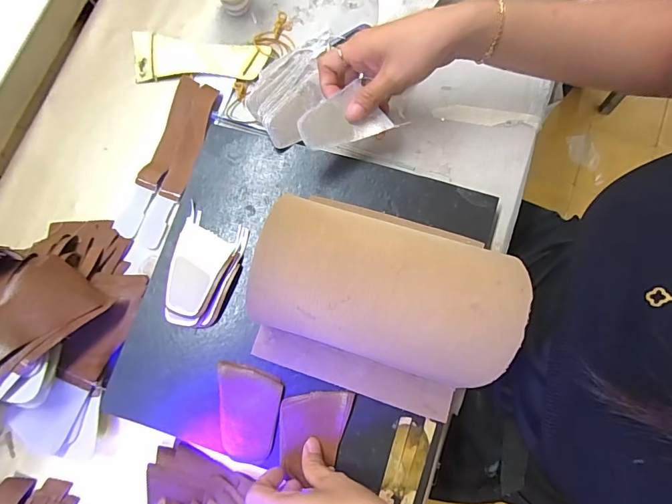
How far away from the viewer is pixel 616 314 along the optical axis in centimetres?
21.7

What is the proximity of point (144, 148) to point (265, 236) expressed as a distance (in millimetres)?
255

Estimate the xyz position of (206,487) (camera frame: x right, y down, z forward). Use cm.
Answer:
(-11.7, 21.4, 37.1)

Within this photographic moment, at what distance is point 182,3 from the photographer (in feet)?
1.573

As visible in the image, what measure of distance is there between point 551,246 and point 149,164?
0.443 metres

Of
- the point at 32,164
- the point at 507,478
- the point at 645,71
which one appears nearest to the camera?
the point at 645,71

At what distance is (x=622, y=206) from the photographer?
0.818ft

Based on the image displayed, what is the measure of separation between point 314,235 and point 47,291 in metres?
0.260

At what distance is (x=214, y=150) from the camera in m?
0.420

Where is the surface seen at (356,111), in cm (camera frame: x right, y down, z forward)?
(1.9, -12.9, 37.4)

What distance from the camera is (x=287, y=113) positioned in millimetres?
407

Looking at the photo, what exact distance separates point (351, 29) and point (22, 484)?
56.7 cm

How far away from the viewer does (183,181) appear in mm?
433

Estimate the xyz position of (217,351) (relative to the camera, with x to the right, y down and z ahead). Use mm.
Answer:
(-111, 93, 383)

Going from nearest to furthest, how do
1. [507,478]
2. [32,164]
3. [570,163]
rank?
[507,478] < [32,164] < [570,163]

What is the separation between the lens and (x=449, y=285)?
0.876 feet

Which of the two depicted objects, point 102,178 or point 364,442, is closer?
point 364,442

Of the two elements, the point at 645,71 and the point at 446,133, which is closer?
the point at 645,71

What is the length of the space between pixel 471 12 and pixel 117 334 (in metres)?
0.430

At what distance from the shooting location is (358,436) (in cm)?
37.0

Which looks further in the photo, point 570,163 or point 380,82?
point 570,163

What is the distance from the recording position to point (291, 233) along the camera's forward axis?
0.885 feet

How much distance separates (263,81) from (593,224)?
33.1 centimetres
